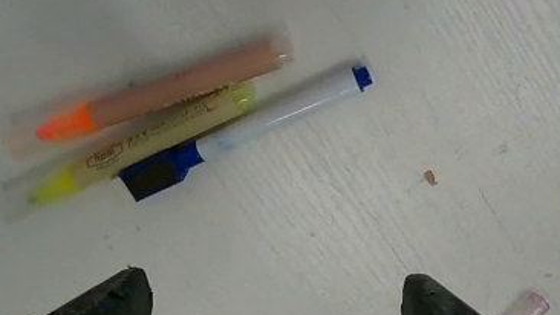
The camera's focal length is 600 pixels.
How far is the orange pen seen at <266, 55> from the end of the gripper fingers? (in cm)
10.0
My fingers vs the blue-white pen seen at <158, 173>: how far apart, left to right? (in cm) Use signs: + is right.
-4.8
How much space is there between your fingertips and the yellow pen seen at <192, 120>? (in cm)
9.7
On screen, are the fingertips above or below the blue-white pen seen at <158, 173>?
below
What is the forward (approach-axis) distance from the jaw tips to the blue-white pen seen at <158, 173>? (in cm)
7.9
